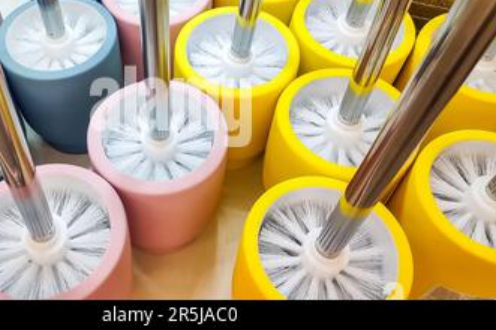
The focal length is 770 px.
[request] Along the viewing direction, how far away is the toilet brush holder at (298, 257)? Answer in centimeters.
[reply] 50.3cm
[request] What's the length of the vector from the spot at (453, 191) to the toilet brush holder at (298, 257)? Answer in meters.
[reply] 0.119m
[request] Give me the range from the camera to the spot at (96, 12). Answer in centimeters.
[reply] 60.8cm
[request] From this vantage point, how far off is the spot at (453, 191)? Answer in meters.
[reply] 0.524m
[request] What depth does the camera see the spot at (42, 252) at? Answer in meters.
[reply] 0.501m
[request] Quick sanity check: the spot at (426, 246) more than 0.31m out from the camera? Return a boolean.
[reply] true
